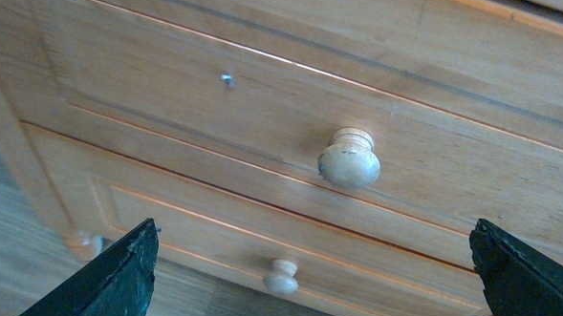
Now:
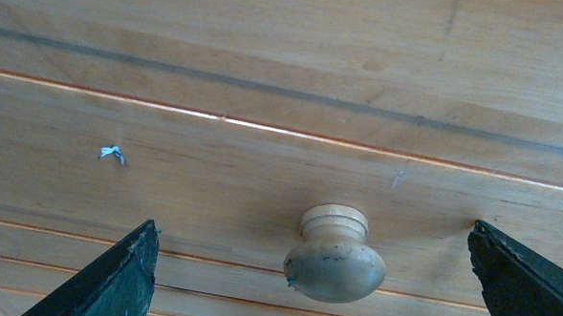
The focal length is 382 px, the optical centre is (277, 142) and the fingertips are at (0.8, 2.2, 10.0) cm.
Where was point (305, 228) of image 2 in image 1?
[334, 141]
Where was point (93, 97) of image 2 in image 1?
[224, 44]
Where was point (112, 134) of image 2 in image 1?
[229, 67]
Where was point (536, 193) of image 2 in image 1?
[478, 130]
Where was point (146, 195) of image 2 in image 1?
[238, 112]
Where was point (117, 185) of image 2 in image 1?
[221, 103]
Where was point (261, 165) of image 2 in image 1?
[312, 95]
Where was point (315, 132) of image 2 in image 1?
[346, 76]
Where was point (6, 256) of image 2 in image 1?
[128, 155]
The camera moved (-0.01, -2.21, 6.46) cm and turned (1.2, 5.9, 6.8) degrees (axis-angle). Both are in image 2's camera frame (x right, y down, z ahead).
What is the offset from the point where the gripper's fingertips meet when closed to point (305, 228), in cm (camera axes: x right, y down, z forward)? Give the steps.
In image 1: (334, 141)
Lens distortion: small
Corrected for the turn = (334, 141) rotated by (-1.2, -5.9, -6.8) degrees = (294, 145)
Disparity in y = 145 - 228 = -83 px
Pixels from centre = 145 - 142 = 3 px
Depth = (focal length * move down - pixels from centre * move ahead) / disparity = (382 * (-2.21) - 3 * 6.46) / (-83) = (-844.22 - 19.38) / (-83) = -863.6 / (-83) = 10.4 cm
Right of the camera = (x - centre x) * depth / focal length = (305 - 277) * 10.4 / 382 = 0.8 cm
Down from the camera = (y - centre y) * depth / focal length = (228 - 142) * 10.4 / 382 = 2.3 cm
From the fingertips = (right, down, depth) - fingertips = (0.8, 2.3, 10.4) - (0.8, 2.2, 10.0) = (0.0, 0.1, 0.4) cm
Between the fingers? yes
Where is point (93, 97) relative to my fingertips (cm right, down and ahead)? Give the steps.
In image 1: (224, 44)
Lens distortion: small
Corrected for the turn = (224, 44) rotated by (-1.2, -5.9, -6.8) degrees = (173, 60)
Disparity in x = 173 - 93 = 80 px
Pixels from centre = 173 - 277 = -104 px
Depth = (focal length * move right - pixels from centre * move ahead) / disparity = (382 * (-0.01) - (-104) * 6.46) / 80 = (-3.82 - (-671.84)) / 80 = 668.02 / 80 = 8.4 cm
Right of the camera = (x - centre x) * depth / focal length = (93 - 277) * 8.4 / 382 = -4.0 cm
Down from the camera = (y - centre y) * depth / focal length = (97 - 142) * 8.4 / 382 = -1.0 cm
From the fingertips = (right, down, depth) - fingertips = (-4.0, -1.0, 8.4) - (0.8, 2.2, 10.0) = (-4.8, -3.2, -1.6) cm
Between the fingers? no
